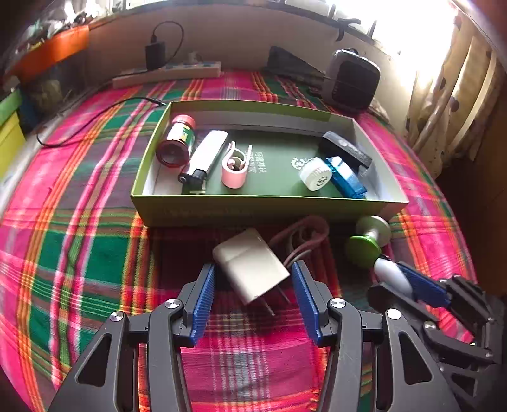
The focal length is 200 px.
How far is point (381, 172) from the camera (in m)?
0.19
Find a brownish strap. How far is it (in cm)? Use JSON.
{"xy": [304, 231], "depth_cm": 13.7}
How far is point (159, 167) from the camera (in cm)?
16.4
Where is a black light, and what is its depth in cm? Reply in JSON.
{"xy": [345, 149], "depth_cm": 19.6}
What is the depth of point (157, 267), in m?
0.12
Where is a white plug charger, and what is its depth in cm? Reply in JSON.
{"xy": [250, 266], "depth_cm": 11.3}
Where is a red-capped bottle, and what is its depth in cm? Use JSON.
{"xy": [177, 143], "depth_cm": 14.9}
